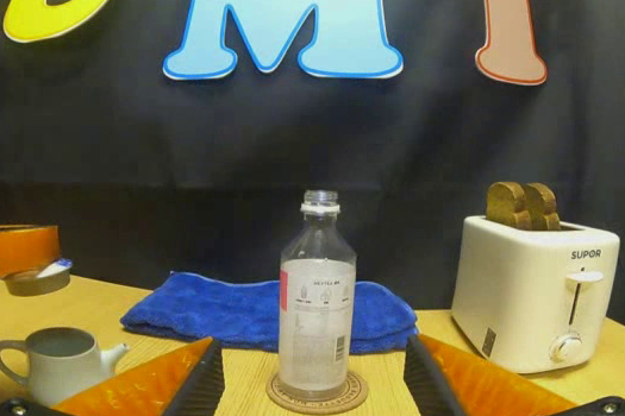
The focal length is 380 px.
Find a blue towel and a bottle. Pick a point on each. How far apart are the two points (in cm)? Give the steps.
Blue towel: pixel (200, 307), depth ≈ 42.8 cm
Bottle: pixel (317, 265), depth ≈ 26.5 cm
Difference across the image ≈ 17.6 cm
Depth difference = 42.8 - 26.5 = 16.3 cm
Straight-line distance = sqrt(difference across the image^2 + depth difference^2) = sqrt(17.6^2 + 16.3^2) = 24.0 cm
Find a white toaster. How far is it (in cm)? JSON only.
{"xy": [533, 275], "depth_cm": 28.0}
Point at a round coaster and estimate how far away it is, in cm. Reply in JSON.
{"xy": [354, 394], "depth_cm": 28.8}
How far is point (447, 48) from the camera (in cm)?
51.6
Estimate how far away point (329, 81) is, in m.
0.516
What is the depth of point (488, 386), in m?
0.095
